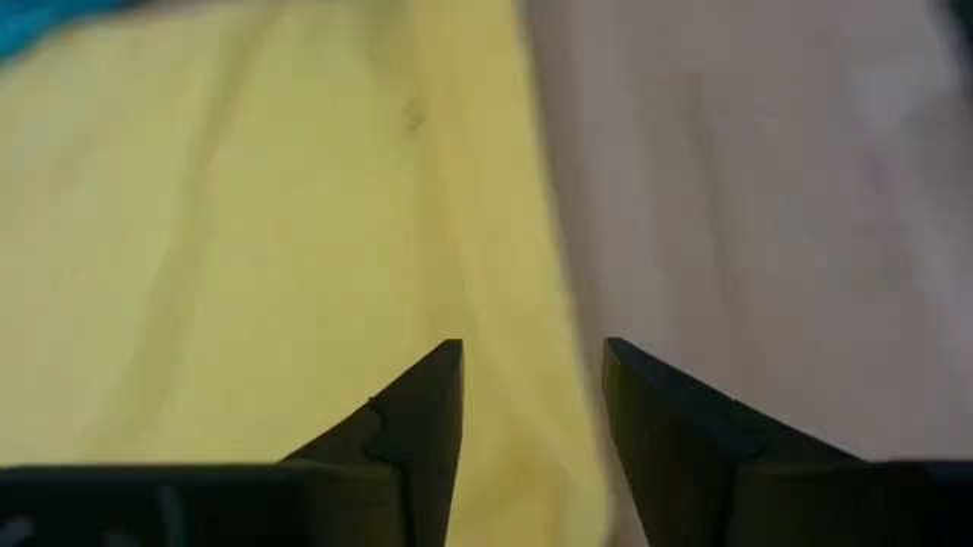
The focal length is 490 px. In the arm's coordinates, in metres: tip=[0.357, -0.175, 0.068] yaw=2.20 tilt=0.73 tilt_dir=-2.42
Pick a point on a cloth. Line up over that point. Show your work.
Cloth: pixel (278, 221)
Where the gripper would land: (537, 408)
Offset right in the picture ≈ -0.116 m
Offset up in the picture ≈ 0.087 m
Picture right, in the arm's axes = (cos(yaw), sin(yaw)) = (cos(2.20), sin(2.20)) = (-0.589, 0.808)
Picture up, in the arm's axes = (-sin(yaw), cos(yaw)) = (-0.808, -0.589)
Move = offset right * picture right + offset up * picture up = -0.116 * (-0.589, 0.808) + 0.087 * (-0.808, -0.589) = (-0.002, -0.145) m
New position = tip + move = (0.357, -0.175) + (-0.002, -0.145) = (0.355, -0.320) m
Length of the move = sqrt((-0.002)^2 + (-0.145)^2) = 0.145 m
Lined up already (within 0.02 m)? 0.145 >= 0.02, so no
